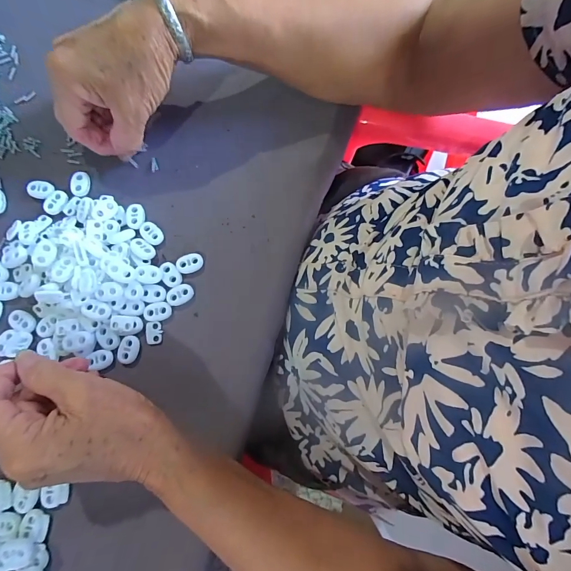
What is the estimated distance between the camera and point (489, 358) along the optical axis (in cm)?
14.9

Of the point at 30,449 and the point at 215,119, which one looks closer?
the point at 30,449

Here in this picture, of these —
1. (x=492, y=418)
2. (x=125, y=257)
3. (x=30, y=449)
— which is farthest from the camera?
(x=125, y=257)

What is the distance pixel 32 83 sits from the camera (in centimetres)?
31.2

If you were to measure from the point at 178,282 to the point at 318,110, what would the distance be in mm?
201

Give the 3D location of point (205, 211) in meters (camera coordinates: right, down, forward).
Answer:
(-0.071, -0.065, 0.294)

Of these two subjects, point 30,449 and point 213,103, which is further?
point 213,103

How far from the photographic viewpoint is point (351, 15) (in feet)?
0.85

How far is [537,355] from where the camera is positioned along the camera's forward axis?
13.9 centimetres

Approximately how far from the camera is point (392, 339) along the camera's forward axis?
212 mm

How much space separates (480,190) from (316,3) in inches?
7.66

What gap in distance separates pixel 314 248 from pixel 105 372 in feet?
0.66

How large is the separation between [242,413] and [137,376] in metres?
0.09

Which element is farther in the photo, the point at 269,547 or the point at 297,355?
the point at 297,355

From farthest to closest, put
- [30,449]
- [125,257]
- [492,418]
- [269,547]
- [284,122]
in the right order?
[284,122] > [125,257] > [269,547] > [30,449] > [492,418]

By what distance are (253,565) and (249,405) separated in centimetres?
9.8

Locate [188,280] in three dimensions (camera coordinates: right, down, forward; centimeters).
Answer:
(-8.2, -0.4, 27.9)

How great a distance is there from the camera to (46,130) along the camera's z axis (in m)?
0.30

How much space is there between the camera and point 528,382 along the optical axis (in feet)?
0.45

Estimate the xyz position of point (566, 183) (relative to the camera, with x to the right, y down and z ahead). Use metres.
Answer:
(0.130, -0.047, 0.155)

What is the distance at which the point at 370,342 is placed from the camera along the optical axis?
9.02 inches

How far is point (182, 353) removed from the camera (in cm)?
27.1

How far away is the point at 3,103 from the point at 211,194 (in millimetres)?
217
